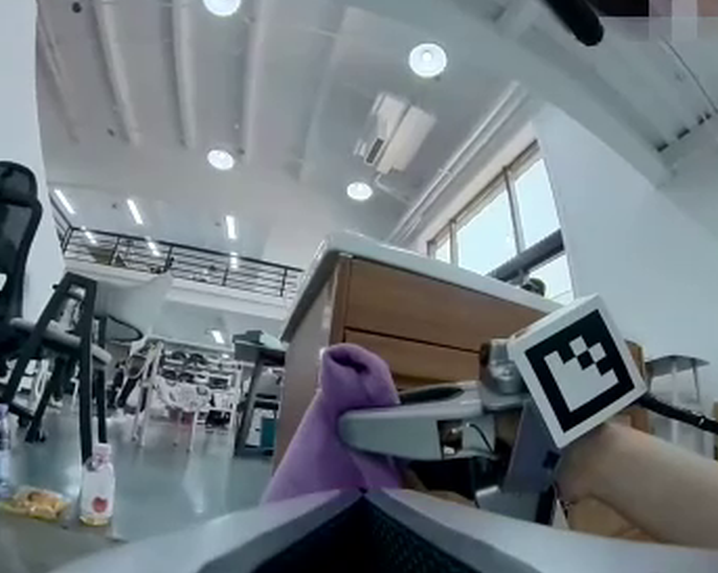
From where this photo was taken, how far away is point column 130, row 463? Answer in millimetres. roughly 1144 millimetres
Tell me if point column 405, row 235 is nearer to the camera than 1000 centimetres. yes
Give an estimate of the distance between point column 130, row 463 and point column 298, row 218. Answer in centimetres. roughly 601.7 centimetres
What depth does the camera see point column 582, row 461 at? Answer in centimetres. roughly 15.6 centimetres
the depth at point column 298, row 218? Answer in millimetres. roughly 6717 millimetres
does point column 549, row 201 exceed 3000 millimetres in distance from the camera yes
